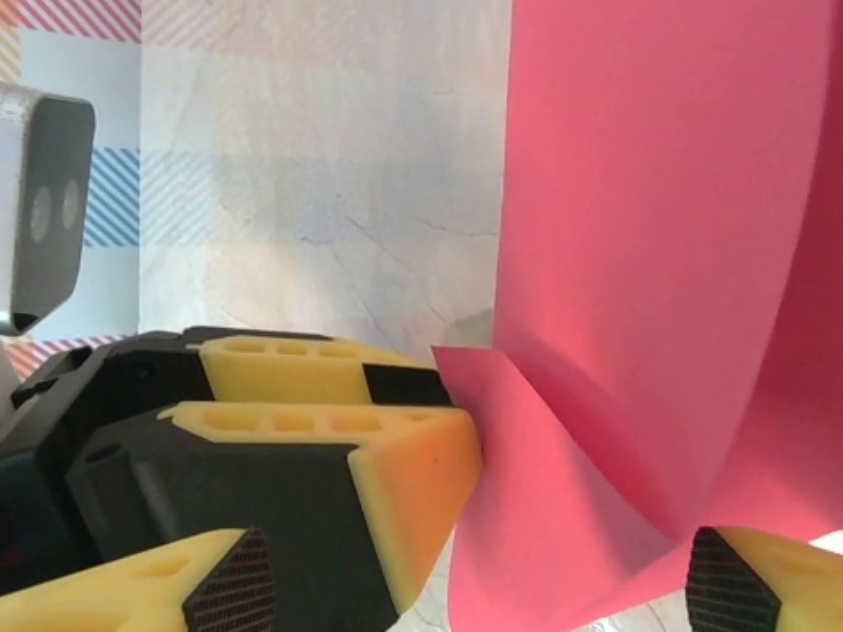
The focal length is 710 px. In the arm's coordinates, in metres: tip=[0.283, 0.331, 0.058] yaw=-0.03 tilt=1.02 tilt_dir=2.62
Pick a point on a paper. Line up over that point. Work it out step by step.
Paper: at (745, 332)
Where the gripper would land: (689, 500)
Error right in the picture ≈ 0.011 m
Error up in the picture ≈ 0.028 m
Picture right, in the arm's axes = (cos(yaw), sin(yaw)) = (cos(-0.03), sin(-0.03)) = (1.000, -0.030)
Picture up, in the arm's axes = (-sin(yaw), cos(yaw)) = (0.030, 1.000)
Move = error right · picture right + error up · picture up = 0.011 · (1.000, -0.030) + 0.028 · (0.030, 1.000) = (0.012, 0.028) m
Target = tip + move = (0.283, 0.331) + (0.012, 0.028) = (0.295, 0.359) m
Length of the move = √(0.012² + 0.028²) = 0.030 m
Already lined up (within 0.02 m)? 0.030 ≥ 0.02, so no
